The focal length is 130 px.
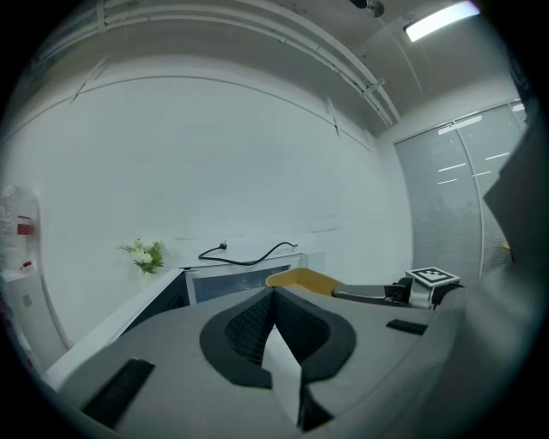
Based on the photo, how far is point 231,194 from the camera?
685mm

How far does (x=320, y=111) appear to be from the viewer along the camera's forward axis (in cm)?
118.7

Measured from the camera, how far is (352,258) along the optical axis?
107.3cm

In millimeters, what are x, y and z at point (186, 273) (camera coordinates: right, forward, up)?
(-228, 282, -142)

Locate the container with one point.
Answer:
(303,279)

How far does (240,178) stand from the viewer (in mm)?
716

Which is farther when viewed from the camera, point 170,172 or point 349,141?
point 349,141

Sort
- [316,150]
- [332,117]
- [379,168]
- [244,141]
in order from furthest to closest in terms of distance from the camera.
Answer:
[379,168] → [332,117] → [316,150] → [244,141]

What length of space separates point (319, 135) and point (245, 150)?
0.791 metres

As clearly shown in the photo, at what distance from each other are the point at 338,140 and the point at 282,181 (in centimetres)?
99.3

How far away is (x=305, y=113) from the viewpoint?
1.059 m

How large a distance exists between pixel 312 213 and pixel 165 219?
35.32 inches

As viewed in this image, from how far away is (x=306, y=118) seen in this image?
3.445 feet

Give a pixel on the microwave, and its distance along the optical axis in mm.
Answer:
[231,279], 373 mm

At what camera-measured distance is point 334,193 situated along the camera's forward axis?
3.462 feet

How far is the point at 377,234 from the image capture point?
136.7 cm

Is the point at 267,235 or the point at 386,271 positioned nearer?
the point at 267,235

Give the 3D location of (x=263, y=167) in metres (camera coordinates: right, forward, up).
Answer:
(-0.071, 0.788, 0.329)

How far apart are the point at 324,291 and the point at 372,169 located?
2053mm
